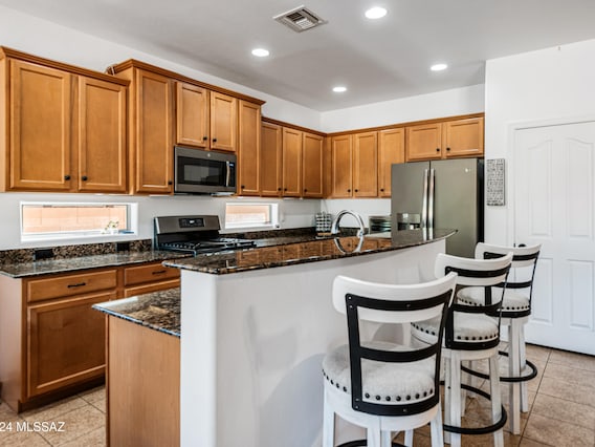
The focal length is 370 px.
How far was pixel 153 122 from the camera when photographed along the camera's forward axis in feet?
10.8

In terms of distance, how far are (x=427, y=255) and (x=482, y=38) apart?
2.03 metres

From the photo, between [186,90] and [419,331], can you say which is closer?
[419,331]

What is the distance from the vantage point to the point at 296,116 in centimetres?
538

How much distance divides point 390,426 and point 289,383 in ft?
1.51

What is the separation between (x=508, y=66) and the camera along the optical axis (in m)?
3.56

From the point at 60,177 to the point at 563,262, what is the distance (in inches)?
170

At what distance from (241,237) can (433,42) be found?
9.52 ft

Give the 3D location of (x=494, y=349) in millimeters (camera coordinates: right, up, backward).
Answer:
(952, -608, -1748)

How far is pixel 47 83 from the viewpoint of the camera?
2.72 m

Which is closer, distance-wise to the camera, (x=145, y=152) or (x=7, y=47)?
(x=7, y=47)

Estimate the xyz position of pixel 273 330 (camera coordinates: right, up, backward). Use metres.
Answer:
(-0.09, -0.41, -1.44)

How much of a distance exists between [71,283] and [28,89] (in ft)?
4.53

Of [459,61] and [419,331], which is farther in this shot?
[459,61]

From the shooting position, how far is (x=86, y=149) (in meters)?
2.94

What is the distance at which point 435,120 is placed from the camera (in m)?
4.39

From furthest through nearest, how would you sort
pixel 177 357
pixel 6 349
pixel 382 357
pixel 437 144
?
pixel 437 144 > pixel 6 349 > pixel 177 357 > pixel 382 357

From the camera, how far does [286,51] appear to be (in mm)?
3478

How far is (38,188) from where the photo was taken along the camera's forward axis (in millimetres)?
2695

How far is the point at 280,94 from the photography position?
4.90m

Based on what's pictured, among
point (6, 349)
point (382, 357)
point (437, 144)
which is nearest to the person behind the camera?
point (382, 357)

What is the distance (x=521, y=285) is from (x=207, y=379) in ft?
6.59

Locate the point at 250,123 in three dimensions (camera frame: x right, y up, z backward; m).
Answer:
(-0.52, 1.12, -4.14)
